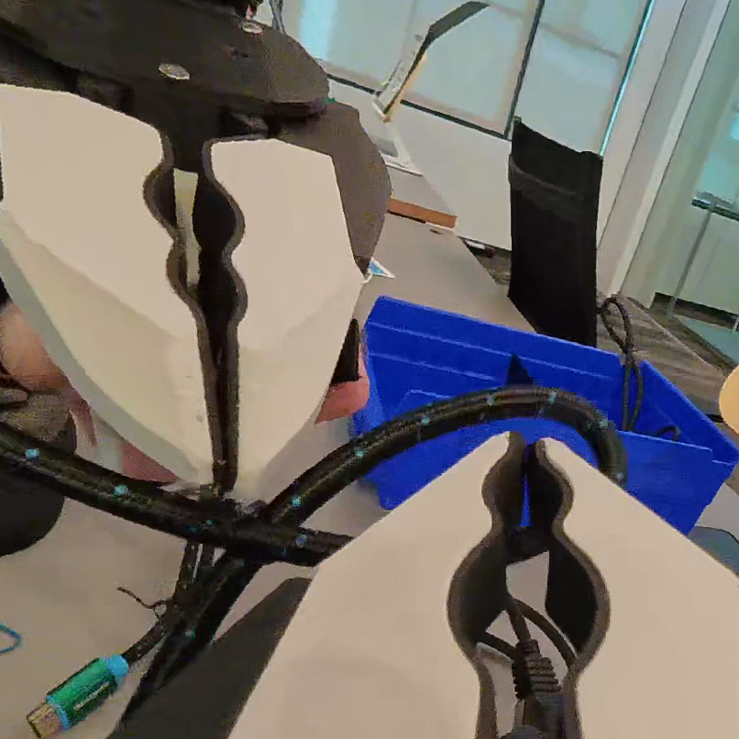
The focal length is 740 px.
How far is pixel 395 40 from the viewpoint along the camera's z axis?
5.221 meters

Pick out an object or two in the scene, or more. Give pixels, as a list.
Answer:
- blue bin [657, 426]

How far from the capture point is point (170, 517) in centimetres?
11.9

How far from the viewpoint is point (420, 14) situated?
17.027 ft

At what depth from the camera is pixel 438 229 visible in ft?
6.718

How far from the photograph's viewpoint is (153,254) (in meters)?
0.138

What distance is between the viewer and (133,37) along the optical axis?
0.196 m
